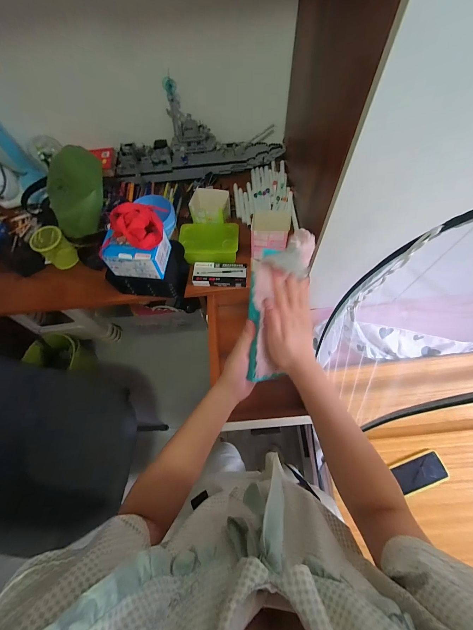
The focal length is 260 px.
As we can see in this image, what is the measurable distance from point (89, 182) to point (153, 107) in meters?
0.619

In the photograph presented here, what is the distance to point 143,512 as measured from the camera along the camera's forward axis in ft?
1.079

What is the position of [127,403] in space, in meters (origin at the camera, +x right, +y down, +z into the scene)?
(-0.437, 0.356, 1.030)

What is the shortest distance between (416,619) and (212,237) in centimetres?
74.8

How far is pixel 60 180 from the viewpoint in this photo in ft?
2.417

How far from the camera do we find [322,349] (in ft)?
2.575

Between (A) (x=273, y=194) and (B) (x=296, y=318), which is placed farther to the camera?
(A) (x=273, y=194)

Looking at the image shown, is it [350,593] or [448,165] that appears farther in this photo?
[448,165]

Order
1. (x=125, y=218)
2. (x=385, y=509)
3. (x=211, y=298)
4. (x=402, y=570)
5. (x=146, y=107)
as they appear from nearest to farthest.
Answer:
1. (x=402, y=570)
2. (x=385, y=509)
3. (x=125, y=218)
4. (x=211, y=298)
5. (x=146, y=107)

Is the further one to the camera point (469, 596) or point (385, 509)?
point (385, 509)

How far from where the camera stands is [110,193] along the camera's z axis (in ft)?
3.017

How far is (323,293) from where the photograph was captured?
1.018m

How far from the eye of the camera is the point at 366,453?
330 mm

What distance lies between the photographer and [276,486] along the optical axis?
26.5 centimetres

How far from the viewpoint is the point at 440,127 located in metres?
0.568

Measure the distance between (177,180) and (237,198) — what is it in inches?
9.05

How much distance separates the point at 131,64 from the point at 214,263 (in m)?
0.826

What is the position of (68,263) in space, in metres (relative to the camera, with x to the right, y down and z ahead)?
(-0.543, -0.166, 0.830)

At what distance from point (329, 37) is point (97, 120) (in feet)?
2.860

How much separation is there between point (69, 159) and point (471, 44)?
0.867m

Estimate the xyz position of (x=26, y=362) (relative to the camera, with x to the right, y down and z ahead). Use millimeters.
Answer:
(-1082, 247, 1323)

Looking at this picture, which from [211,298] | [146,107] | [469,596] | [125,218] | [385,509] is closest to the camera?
[469,596]

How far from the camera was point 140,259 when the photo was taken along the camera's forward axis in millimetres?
606
